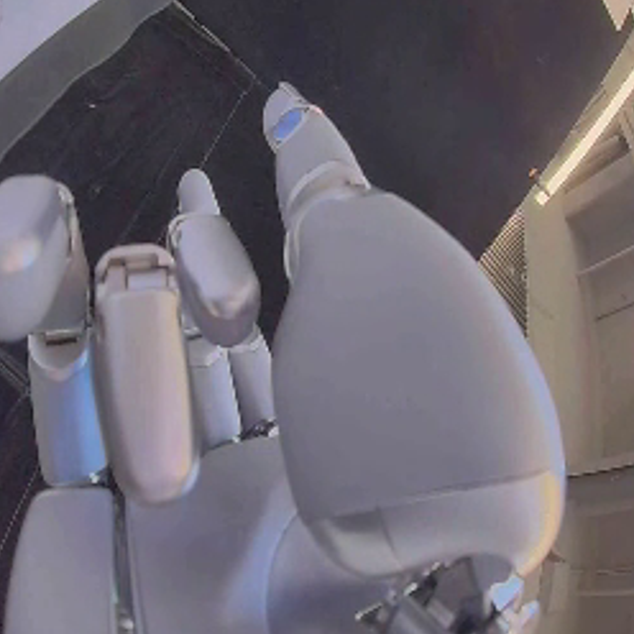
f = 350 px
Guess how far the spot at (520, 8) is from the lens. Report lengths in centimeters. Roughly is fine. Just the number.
71

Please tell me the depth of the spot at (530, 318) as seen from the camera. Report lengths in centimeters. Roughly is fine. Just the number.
164

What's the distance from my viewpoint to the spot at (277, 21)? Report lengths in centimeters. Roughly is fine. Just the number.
74

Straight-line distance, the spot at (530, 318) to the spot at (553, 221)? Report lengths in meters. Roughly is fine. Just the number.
0.99

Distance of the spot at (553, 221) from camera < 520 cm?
Yes.

